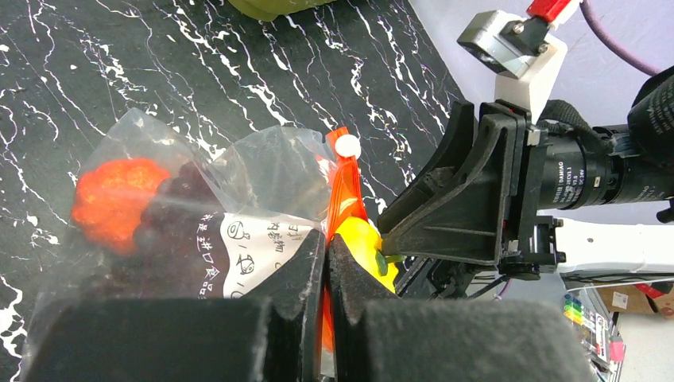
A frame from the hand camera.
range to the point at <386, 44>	23 inches.
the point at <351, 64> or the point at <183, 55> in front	The point at <183, 55>.
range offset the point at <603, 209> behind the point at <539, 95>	18 inches.
